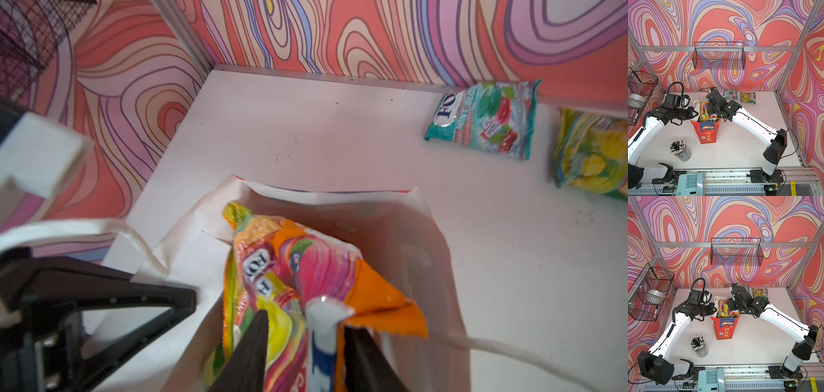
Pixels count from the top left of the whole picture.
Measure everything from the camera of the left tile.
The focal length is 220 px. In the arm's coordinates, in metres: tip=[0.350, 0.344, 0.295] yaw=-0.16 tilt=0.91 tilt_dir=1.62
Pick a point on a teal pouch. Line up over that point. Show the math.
Teal pouch: at (483, 118)
Where the gripper would land: (298, 320)
Gap right in the picture ≈ 0.247 m
Gap up in the picture ≈ 0.260 m
Picture right, in the arm's axes = (cos(yaw), sin(yaw)) = (cos(-0.16), sin(-0.16)) = (0.987, -0.159)
Picture up, in the arm's axes = (-sin(yaw), cos(yaw)) = (0.159, 0.987)
Move = gap right × picture right + gap up × picture up = 0.247 × (0.987, -0.159) + 0.260 × (0.159, 0.987) = (0.285, 0.217) m
Goal = tip + move = (0.350, 0.344) + (0.285, 0.217) = (0.635, 0.561) m
Length of the move = √(0.285² + 0.217²) = 0.358 m
Lined up before the move (within 0.02 m)? 0.358 ≥ 0.02, so no
